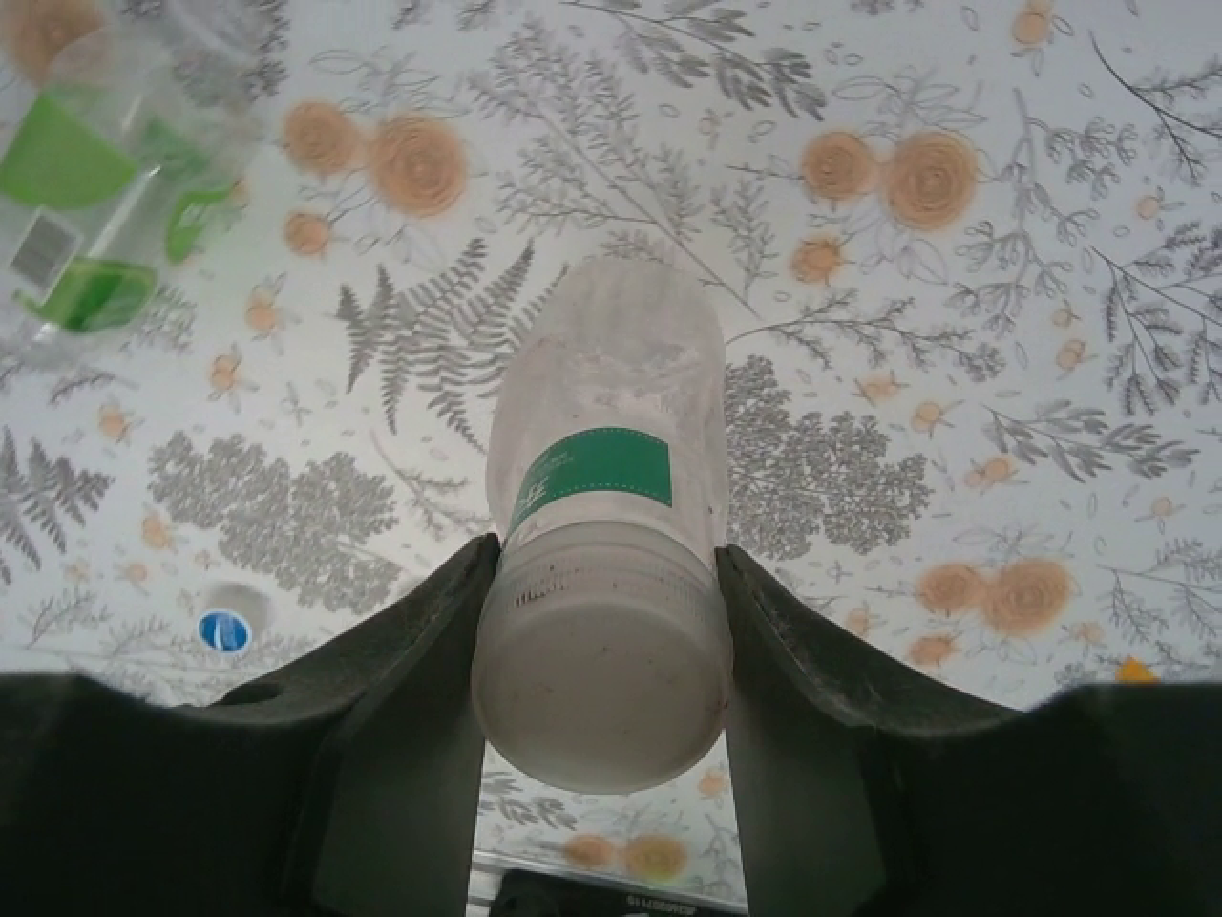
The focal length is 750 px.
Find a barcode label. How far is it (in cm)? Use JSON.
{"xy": [48, 247], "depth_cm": 26.8}
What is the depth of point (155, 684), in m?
0.410
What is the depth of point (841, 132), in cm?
30.9
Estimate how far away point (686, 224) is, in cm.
32.2
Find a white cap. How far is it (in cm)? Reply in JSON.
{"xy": [600, 673], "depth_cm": 10.9}
